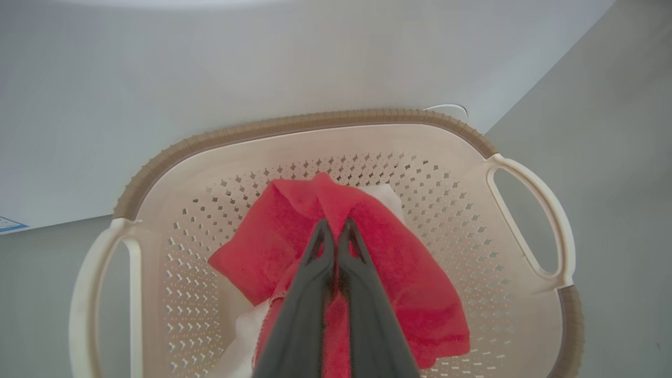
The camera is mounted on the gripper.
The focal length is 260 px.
Operator: Which is closer to the camera if you compare the surface at [403, 95] and the surface at [114, 105]?
Robot: the surface at [114, 105]
Operator: Can you tell if the surface at [116, 114] is more than 360 mm away from the camera?
Robot: no
Operator: Find the distance between the surface at [55, 303] and the basket seen at [294, 123].
Robot: 306 mm
